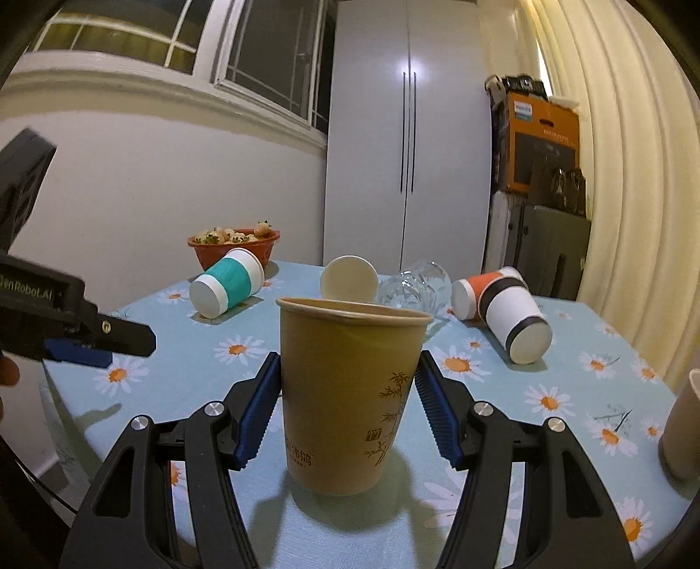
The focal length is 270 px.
<question>Tell me which of point 538,474 and point 285,205 sits nearer to the lens.</question>
<answer>Going with point 538,474.</answer>
<question>Out of point 276,139 and point 453,107, which one is the farther away?</question>
<answer>Point 453,107 lies farther out.</answer>
<question>How far from point 475,192 is point 285,205 in m? No need to be exact.</question>
<answer>Approximately 1.08 m.</answer>
<question>how far past point 463,369 is point 475,192, depth-wise
Answer in m. No need to be exact.</question>
<answer>Depth difference is 1.13 m.</answer>
<question>camera to point 418,459 distance pls
Answer in m. No need to be exact.</question>
<answer>It's roughly 0.14 m from the lens.</answer>
<question>How distant is point 453,107 from point 463,369 in m? No need to be exact.</question>
<answer>Just about 1.61 m.</answer>
